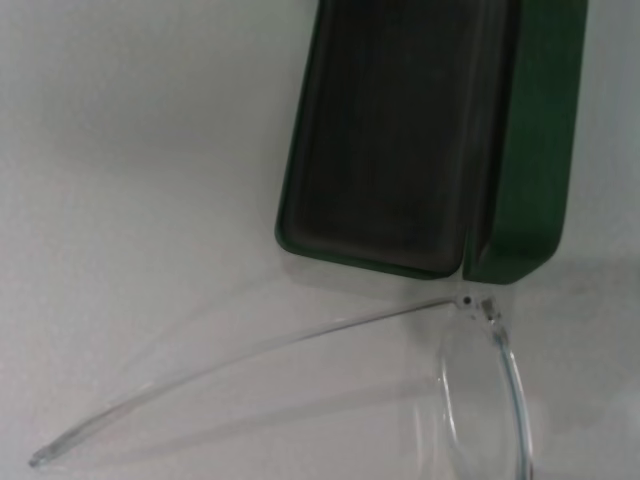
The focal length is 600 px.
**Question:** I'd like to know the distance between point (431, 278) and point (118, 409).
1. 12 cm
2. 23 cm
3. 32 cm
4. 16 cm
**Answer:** 1

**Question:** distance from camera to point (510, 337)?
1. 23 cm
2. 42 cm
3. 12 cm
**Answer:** 1

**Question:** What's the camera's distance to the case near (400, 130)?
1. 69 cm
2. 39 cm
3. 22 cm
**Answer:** 3

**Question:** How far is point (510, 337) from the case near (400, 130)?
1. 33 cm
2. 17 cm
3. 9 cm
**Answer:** 3

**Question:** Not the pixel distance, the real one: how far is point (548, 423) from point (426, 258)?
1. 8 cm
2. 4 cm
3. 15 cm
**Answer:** 1

